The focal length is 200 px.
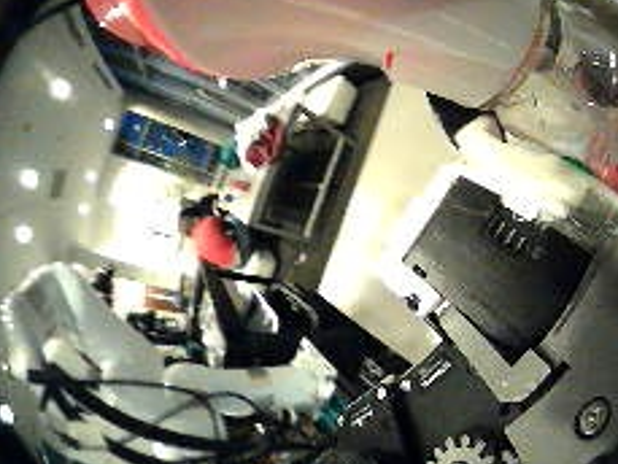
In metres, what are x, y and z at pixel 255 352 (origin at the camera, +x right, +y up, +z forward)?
(-0.182, -0.384, 0.596)

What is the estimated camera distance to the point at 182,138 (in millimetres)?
5446

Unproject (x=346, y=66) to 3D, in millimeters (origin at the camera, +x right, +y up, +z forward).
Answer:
(356, 1809, 1812)

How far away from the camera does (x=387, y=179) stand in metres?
0.494

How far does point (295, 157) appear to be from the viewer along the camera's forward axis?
8.639ft

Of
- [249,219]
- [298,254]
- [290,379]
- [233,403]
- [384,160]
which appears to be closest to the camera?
[233,403]

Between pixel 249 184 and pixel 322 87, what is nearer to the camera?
pixel 249 184

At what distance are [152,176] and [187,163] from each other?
44.95 inches

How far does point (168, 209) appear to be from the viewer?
538.5 cm

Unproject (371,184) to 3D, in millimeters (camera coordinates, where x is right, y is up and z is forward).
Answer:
(168, 131, 537)

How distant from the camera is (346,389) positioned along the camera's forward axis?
1.141 ft

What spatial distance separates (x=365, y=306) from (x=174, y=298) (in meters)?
6.471

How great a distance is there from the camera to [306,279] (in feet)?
5.606

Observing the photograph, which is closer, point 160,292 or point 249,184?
point 249,184

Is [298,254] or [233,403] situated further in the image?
[298,254]

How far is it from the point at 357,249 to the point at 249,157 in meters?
1.211

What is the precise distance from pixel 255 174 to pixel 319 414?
5.134ft

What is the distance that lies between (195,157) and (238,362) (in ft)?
22.108

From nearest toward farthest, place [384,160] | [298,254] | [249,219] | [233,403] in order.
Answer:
[233,403], [384,160], [249,219], [298,254]

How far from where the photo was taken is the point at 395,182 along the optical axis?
470mm

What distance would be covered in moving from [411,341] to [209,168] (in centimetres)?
695.7

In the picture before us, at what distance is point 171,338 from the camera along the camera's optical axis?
2.972 feet

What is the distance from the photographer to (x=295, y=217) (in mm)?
2106
